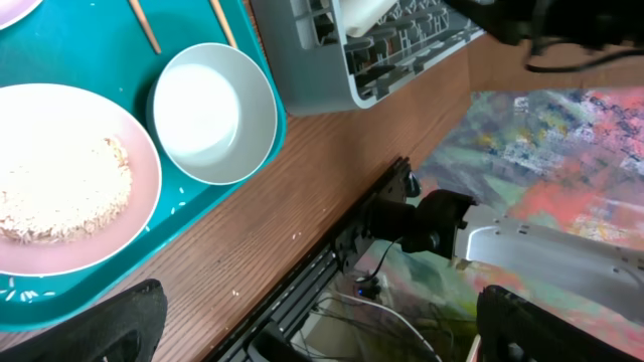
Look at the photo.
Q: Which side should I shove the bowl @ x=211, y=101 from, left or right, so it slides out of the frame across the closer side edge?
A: right
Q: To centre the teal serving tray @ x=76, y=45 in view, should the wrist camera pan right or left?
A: left
